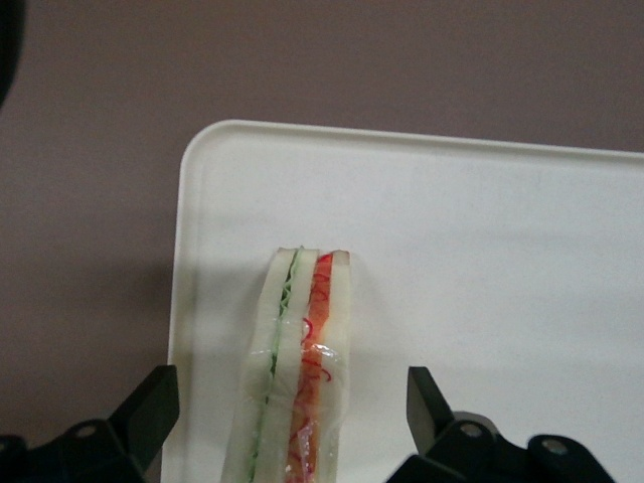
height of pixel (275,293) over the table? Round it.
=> 0.03 meters.
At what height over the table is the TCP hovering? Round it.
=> 0.10 meters.
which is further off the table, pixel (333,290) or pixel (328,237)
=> Pixel (333,290).
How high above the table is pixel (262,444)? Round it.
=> 0.09 meters.
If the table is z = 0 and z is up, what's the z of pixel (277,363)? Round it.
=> 0.06 meters.
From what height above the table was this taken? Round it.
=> 0.26 meters.
